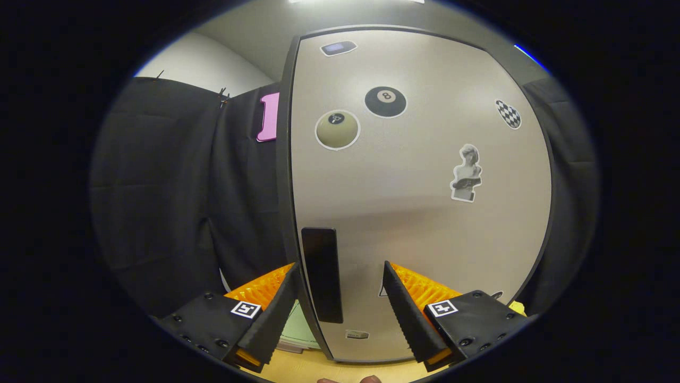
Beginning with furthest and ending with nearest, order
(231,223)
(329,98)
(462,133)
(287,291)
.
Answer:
(231,223)
(329,98)
(462,133)
(287,291)

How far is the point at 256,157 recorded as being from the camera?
26.04 inches

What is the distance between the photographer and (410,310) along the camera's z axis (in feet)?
0.228

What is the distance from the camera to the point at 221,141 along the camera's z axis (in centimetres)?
68.5

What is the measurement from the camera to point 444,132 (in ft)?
0.447

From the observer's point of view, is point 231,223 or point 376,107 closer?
point 376,107

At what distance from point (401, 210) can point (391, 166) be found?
48mm

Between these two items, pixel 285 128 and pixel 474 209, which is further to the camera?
pixel 285 128

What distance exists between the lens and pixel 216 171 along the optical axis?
690 millimetres

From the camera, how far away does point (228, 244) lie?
0.672 metres

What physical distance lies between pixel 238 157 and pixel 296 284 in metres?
0.770

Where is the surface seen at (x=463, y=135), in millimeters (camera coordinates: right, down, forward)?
(126, -70, 132)

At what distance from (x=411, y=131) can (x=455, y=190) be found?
0.078 metres

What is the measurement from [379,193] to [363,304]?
0.507 ft

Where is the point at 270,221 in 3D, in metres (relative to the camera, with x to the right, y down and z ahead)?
(-0.297, 0.121, 0.663)

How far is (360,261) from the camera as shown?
0.541 feet

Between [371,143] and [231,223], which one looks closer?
[371,143]

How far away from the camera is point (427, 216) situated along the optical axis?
147mm

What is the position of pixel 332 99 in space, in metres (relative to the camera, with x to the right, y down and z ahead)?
(-0.009, -0.117, 0.157)

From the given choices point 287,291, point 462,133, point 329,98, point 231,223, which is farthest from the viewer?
point 231,223

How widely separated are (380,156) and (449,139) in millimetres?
76

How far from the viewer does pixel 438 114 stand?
13.5 cm

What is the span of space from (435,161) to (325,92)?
145 mm
